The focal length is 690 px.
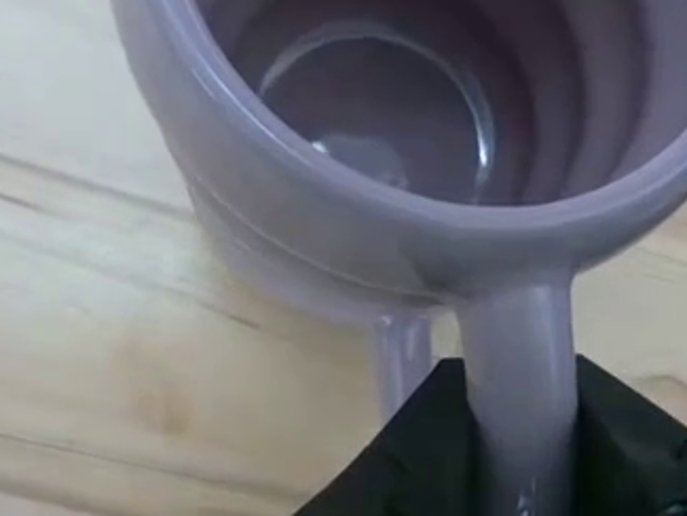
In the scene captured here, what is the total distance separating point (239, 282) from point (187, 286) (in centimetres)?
1.3

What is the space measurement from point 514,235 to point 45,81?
0.143 metres

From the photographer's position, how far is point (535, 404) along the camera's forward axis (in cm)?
8.2

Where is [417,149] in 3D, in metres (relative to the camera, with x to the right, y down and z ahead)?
(0.019, -0.028, 0.175)

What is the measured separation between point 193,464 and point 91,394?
2.9cm

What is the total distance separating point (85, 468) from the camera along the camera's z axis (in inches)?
6.55

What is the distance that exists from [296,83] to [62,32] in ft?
0.207

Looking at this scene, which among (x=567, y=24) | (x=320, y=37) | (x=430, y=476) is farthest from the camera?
(x=320, y=37)

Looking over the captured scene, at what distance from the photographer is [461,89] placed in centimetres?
17.0

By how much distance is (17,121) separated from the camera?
17.8 cm

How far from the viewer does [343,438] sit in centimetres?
17.3

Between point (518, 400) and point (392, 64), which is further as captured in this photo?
point (392, 64)

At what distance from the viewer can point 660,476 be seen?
0.063 meters

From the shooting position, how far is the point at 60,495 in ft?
0.540

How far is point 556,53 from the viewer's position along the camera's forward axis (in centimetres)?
14.6

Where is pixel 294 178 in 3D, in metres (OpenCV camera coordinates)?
(-0.005, -0.009, 0.084)

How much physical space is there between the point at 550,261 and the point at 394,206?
0.021 m

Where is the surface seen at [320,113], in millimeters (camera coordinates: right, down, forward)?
(-5, -36, 172)

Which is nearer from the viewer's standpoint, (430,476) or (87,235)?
(430,476)

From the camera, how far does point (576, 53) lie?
14.1 cm

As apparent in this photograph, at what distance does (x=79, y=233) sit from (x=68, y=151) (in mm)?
21

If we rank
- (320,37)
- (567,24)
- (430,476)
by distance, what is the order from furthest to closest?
(320,37) > (567,24) > (430,476)
